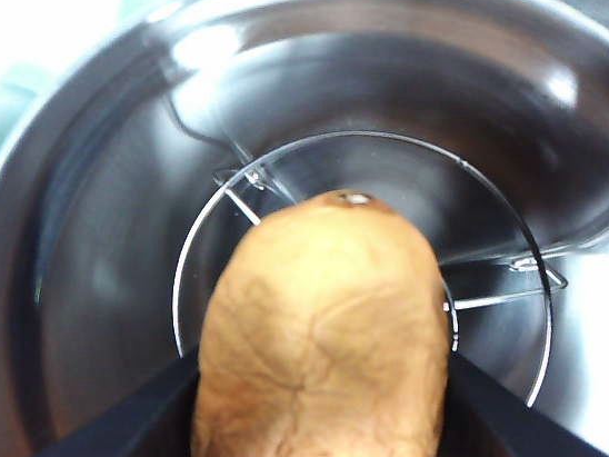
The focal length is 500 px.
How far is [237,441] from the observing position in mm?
91

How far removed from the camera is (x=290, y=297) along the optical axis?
88 millimetres

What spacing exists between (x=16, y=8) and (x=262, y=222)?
8.77 inches

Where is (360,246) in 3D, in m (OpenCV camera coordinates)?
(0.010, 0.003, 0.089)

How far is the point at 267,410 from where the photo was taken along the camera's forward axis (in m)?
0.089

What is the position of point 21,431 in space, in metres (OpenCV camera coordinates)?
(-0.068, 0.049, 0.122)

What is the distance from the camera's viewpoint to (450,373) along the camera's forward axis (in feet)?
0.323

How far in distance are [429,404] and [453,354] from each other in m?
0.020

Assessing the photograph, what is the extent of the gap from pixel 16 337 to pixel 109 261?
34 mm

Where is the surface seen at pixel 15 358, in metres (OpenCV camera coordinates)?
(-0.071, 0.032, 0.126)

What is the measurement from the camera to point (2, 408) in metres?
0.118

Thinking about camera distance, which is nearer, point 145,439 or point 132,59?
point 145,439

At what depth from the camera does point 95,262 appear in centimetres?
14.8

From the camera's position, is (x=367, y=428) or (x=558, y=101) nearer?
(x=367, y=428)

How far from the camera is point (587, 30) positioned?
4.22 inches

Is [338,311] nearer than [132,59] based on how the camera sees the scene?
Yes

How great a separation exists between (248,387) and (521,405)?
0.048 metres

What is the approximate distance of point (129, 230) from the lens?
15.6 centimetres

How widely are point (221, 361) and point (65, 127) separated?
67 mm

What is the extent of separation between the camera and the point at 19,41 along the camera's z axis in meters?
0.246
